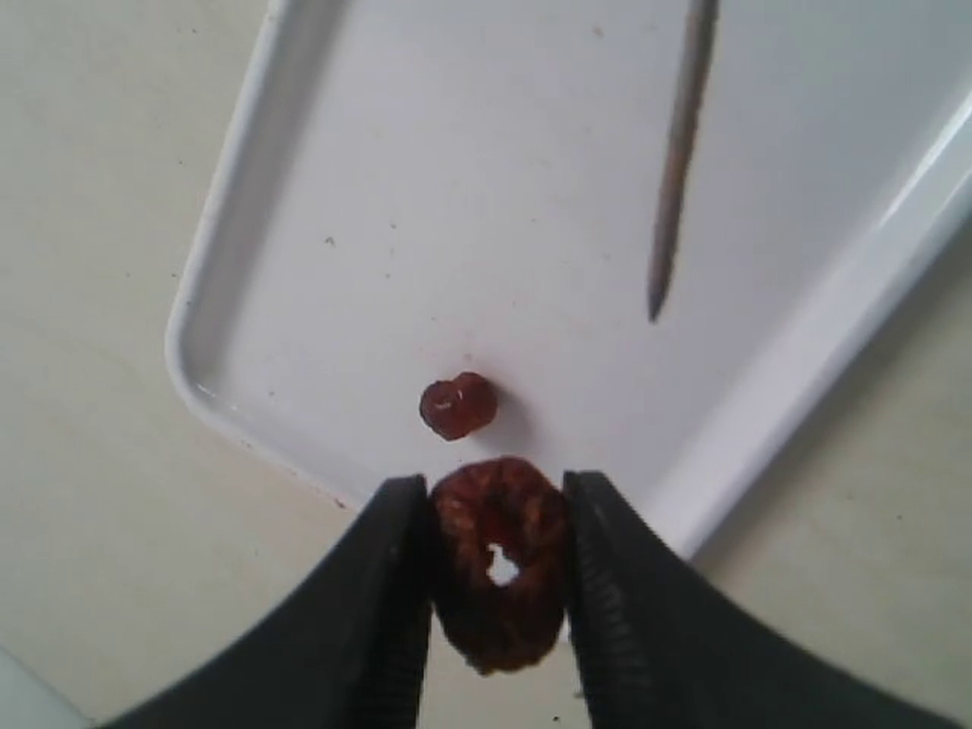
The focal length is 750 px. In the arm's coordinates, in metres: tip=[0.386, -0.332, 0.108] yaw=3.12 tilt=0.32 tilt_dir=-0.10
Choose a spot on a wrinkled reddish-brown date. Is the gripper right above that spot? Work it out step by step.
Wrinkled reddish-brown date: pixel (497, 501)
Spot straight below the gripper: (494, 529)
Offset right in the image ≈ 0.003 m
Offset up in the image ≈ 0.009 m
Image right, in the arm's axes = (cos(yaw), sin(yaw)) = (cos(3.12), sin(3.12)) = (-1.000, 0.022)
Image up, in the arm's axes = (-sin(yaw), cos(yaw)) = (-0.022, -1.000)
Move = offset right × image right + offset up × image up = 0.003 × (-1.000, 0.022) + 0.009 × (-0.022, -1.000) = (-0.003, -0.009) m
Goal = tip + move = (0.386, -0.332) + (-0.003, -0.009) = (0.383, -0.341) m
Length of the move = √((-0.003)² + (-0.009)²) = 0.009 m
Lined up (within 0.02 m)? 0.009 < 0.02, so yes
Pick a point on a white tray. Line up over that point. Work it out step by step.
White tray: pixel (430, 205)
Spot straight below the gripper: (494, 529)
Offset right in the image ≈ -0.059 m
Offset up in the image ≈ 0.029 m
Image right, in the arm's axes = (cos(yaw), sin(yaw)) = (cos(3.12), sin(3.12)) = (-1.000, 0.022)
Image up, in the arm's axes = (-sin(yaw), cos(yaw)) = (-0.022, -1.000)
Move = offset right × image right + offset up × image up = -0.059 × (-1.000, 0.022) + 0.029 × (-0.022, -1.000) = (0.058, -0.030) m
Goal = tip + move = (0.386, -0.332) + (0.058, -0.030) = (0.444, -0.362) m
Length of the move = √(0.058² + (-0.030)²) = 0.065 m
Lined up already (within 0.02 m)? 0.065 ≥ 0.02, so no
